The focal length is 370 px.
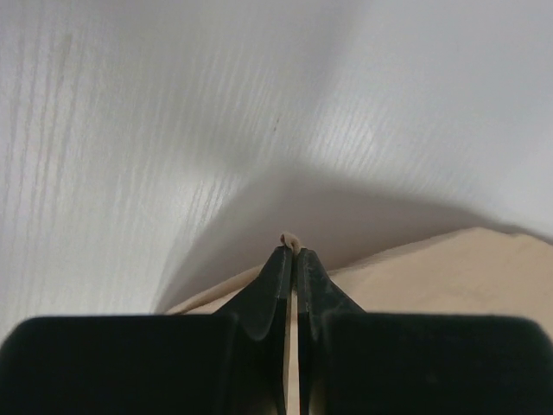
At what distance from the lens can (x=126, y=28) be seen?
14.6 centimetres

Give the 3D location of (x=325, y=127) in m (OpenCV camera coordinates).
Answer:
(0.023, -0.038, 0.175)

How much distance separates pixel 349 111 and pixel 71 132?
0.122 metres

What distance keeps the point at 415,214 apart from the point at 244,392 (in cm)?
18.0

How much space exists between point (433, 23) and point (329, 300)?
0.137 metres

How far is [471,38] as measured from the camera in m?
0.164

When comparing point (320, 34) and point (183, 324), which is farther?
point (320, 34)

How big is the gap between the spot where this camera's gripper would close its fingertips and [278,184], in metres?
0.048

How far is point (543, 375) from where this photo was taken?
2.9 centimetres

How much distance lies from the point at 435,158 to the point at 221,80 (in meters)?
0.114

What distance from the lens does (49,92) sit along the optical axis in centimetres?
15.3

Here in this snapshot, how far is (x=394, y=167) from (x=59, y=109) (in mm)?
155

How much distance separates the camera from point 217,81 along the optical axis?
15.9 cm

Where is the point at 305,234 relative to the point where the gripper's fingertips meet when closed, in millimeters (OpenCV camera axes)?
(10, -4, 53)

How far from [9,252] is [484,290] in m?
0.274

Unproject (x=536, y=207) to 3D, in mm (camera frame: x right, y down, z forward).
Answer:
(158, 0, 217)

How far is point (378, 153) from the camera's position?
0.185 metres

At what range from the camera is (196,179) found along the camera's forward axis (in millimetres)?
179

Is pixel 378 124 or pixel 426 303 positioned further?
pixel 426 303

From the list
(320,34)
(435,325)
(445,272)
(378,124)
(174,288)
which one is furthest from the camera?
(445,272)

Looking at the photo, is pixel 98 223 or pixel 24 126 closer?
pixel 24 126

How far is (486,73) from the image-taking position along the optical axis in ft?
0.565

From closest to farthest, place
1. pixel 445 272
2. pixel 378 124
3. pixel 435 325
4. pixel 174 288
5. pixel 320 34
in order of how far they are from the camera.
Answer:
1. pixel 435 325
2. pixel 320 34
3. pixel 378 124
4. pixel 174 288
5. pixel 445 272

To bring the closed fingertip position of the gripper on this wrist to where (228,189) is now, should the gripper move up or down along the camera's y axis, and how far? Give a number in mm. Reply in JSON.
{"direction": "up", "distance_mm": 27}

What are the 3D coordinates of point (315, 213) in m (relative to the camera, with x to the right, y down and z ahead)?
(0.021, 0.003, 0.197)

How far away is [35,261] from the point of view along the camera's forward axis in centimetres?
18.8

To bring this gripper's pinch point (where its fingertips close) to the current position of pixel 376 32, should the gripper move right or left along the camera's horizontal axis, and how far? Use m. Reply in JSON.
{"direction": "right", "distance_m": 0.037}
